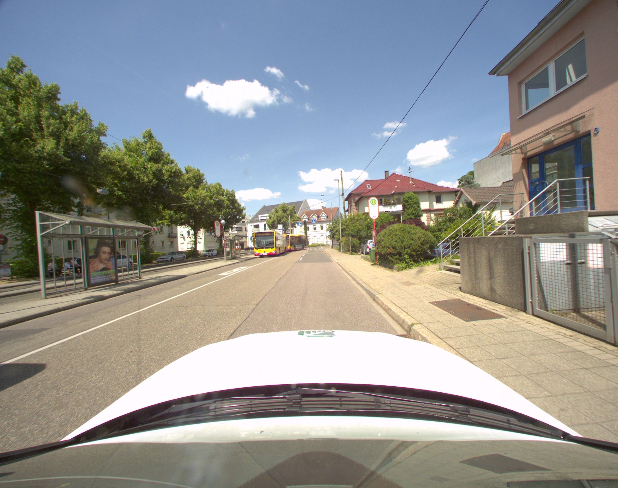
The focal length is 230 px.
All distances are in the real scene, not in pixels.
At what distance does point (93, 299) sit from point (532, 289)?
1104 cm

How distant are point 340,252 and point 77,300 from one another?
72.5 ft

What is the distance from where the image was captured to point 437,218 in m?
28.1

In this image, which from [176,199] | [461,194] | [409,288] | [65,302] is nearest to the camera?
[409,288]

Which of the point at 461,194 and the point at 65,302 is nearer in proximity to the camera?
the point at 65,302

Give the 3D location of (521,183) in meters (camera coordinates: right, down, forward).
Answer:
(7.58, -2.11, 8.42)

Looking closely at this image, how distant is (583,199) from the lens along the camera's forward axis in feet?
21.3

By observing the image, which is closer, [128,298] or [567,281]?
[567,281]

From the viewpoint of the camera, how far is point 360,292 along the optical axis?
6.99 metres

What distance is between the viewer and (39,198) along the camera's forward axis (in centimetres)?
1525

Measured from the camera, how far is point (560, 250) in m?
3.66

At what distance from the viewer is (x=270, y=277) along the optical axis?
10.2 m

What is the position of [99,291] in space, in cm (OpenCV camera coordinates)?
(-772, 175, 833)

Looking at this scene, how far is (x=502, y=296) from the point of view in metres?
4.28

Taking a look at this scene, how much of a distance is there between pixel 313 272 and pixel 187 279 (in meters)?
6.01

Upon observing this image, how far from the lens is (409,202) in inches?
1147

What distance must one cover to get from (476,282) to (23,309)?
11.2 meters

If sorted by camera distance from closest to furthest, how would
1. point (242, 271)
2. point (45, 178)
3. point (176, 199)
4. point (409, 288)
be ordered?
point (409, 288) → point (242, 271) → point (45, 178) → point (176, 199)

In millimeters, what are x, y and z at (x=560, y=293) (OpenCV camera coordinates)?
(3597, 726, 3365)

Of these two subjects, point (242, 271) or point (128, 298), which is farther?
point (242, 271)

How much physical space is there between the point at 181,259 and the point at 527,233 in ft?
115

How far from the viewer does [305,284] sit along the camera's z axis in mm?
8166

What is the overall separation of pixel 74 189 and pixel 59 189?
1942 millimetres
